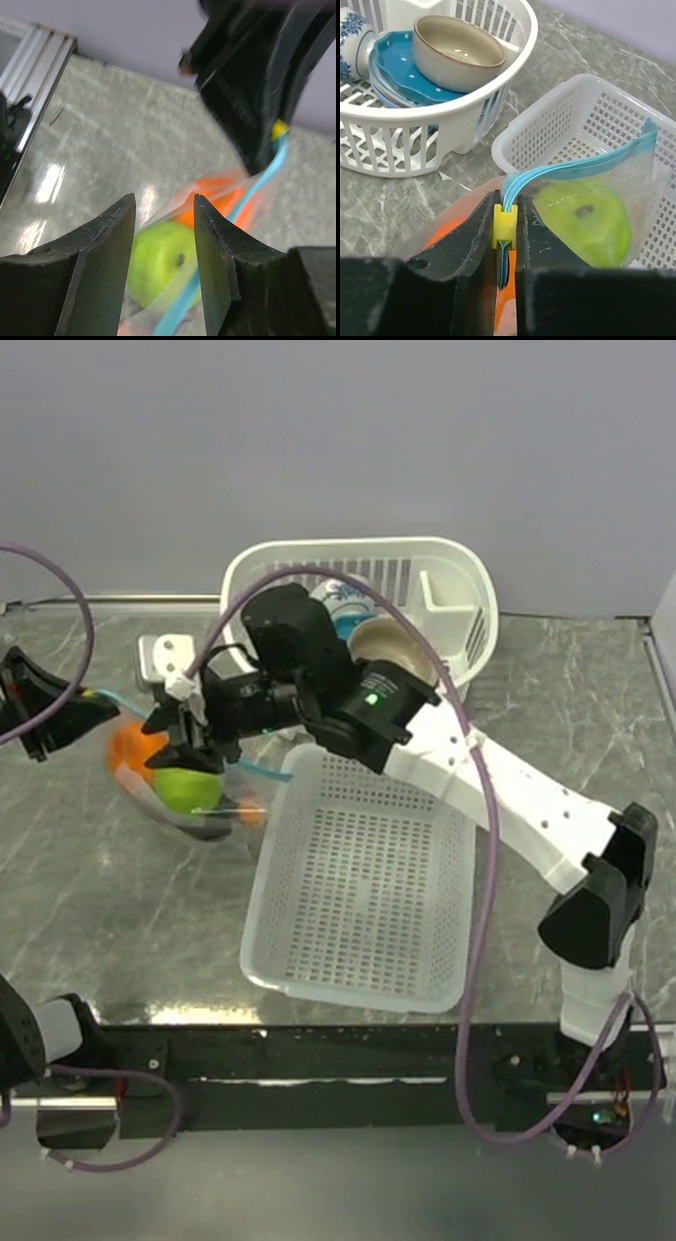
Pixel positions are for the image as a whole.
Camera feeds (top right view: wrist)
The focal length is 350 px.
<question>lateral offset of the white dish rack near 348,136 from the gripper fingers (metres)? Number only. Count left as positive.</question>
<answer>0.203</answer>
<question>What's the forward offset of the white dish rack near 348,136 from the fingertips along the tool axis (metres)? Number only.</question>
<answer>0.196</answer>
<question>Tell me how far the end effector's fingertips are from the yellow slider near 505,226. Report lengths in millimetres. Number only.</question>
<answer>29</answer>
